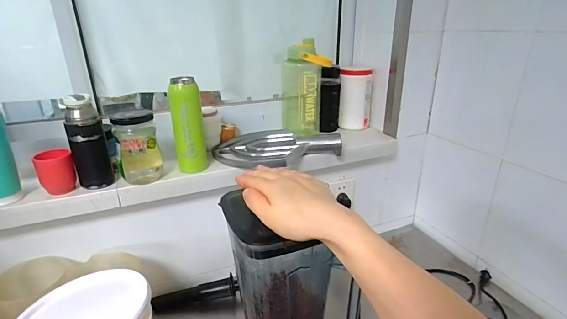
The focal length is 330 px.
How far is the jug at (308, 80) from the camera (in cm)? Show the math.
Edges: (312, 38), (293, 132)
Real size ≈ 28.1 cm
Apparent size = √((312 - 293)² + (132 - 38)²) = 96 px
Depth = focal length · real size / apparent size = 330 · 28.1 / 96 = 96.6 cm
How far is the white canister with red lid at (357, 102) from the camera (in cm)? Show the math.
Edges: (357, 67), (355, 130)
Real size ≈ 20.1 cm
Apparent size = √((357 - 355)² + (130 - 67)²) = 63 px
Depth = focal length · real size / apparent size = 330 · 20.1 / 63 = 105.3 cm
